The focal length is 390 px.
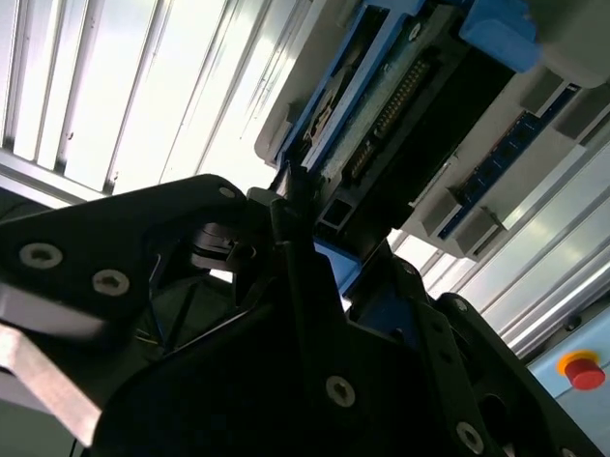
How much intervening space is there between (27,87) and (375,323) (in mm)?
307

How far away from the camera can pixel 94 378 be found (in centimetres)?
6.1

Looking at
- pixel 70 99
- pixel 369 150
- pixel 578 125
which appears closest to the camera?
pixel 369 150

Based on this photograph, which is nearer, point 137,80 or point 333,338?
point 333,338

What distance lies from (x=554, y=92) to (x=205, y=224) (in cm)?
24.7

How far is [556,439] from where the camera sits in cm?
8.1

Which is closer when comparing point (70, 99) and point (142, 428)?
point (142, 428)

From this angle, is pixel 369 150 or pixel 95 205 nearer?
pixel 95 205

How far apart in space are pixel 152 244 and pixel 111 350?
0.025 metres

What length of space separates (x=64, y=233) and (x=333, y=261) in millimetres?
73

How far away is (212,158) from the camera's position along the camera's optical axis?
304 millimetres

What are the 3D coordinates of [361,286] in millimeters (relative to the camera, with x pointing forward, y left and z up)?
(131, -19, -20)

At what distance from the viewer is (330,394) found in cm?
6.3

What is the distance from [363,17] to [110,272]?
0.526 ft

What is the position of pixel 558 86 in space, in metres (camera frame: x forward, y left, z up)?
(0.239, -0.159, 0.089)

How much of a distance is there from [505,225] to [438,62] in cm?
27.3

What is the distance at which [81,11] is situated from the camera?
25.0 cm

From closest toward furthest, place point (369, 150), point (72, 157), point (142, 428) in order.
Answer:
point (142, 428) → point (369, 150) → point (72, 157)

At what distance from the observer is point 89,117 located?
0.944 feet

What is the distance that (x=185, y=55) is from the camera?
263 mm

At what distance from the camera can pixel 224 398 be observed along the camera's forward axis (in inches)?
2.44

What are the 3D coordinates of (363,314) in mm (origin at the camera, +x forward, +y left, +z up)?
(122, -19, -27)

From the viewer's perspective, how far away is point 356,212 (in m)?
0.117
